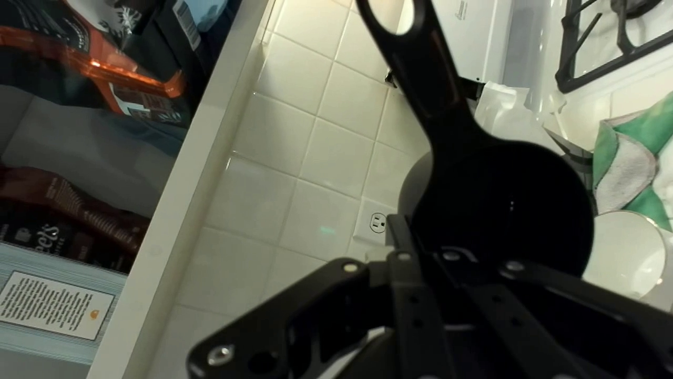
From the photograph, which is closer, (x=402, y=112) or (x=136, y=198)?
(x=136, y=198)

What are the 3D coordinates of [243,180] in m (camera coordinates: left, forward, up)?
(0.153, 0.612, 0.018)

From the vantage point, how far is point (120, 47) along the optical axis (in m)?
0.257

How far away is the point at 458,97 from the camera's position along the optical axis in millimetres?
146

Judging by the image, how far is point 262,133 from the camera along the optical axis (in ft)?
2.080

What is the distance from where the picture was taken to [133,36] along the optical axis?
0.815 ft

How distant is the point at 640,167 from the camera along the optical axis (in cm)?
44.3

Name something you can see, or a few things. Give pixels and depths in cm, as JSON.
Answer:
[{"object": "round black pot", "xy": [505, 199], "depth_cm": 18.1}]

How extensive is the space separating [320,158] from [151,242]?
41.4cm

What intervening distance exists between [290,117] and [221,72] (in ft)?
1.162

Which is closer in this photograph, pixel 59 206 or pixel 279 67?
pixel 59 206

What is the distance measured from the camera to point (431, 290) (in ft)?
0.332

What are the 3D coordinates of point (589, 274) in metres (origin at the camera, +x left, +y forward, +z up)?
(-0.252, 0.390, -0.083)

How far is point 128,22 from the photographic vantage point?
0.247 metres

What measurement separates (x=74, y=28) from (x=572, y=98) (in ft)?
2.097

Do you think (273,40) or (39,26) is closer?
(39,26)

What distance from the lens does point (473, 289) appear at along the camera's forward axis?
0.101 meters

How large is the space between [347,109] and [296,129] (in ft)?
0.339
